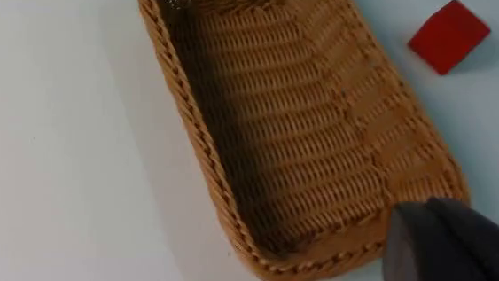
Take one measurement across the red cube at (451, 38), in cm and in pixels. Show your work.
True size ≈ 5.1 cm
Edges: (428, 18), (467, 53)
Apparent size = sqrt((467 - 428)^2 + (53 - 18)^2) = 52 px
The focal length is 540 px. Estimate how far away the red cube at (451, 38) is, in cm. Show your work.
Depth = focal length * true size / apparent size = 540 * 5.1 / 52 = 53.0 cm
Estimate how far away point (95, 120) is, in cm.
45.7
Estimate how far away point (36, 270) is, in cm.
38.4
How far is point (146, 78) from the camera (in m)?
0.490
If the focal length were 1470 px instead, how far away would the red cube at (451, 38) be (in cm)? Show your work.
Depth = focal length * true size / apparent size = 1470 * 5.1 / 52 = 144.2 cm
